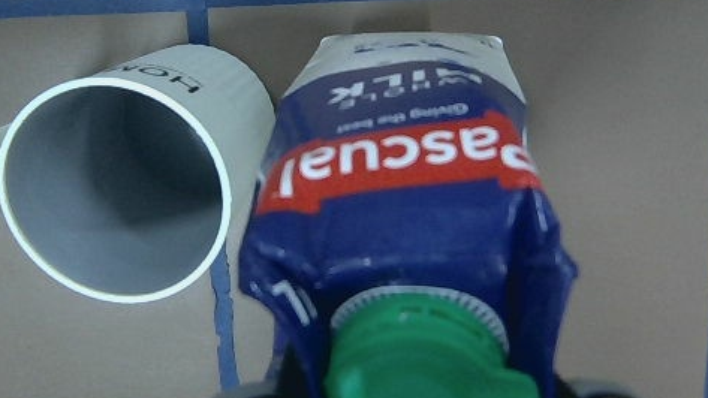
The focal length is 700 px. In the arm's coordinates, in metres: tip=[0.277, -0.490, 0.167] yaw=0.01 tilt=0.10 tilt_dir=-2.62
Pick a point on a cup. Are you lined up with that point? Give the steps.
Cup: pixel (120, 171)
Where the gripper would land: (403, 162)
Error right in the picture ~ -0.130 m
Error up in the picture ~ -0.001 m
Picture right, in the arm's axes = (cos(yaw), sin(yaw)) = (cos(0.01), sin(0.01)) = (1.000, 0.010)
Picture up, in the arm's axes = (-sin(yaw), cos(yaw)) = (-0.010, 1.000)
Move = error right * picture right + error up * picture up = -0.130 * (1.000, 0.010) + (-0.001) * (-0.010, 1.000) = (-0.130, -0.002) m
New position = tip + move = (0.277, -0.490) + (-0.130, -0.002) = (0.147, -0.492) m
Length of the move = sqrt((-0.130)**2 + (-0.002)**2) = 0.130 m
Lined up (within 0.02 m)? 0.130 >= 0.02, so no
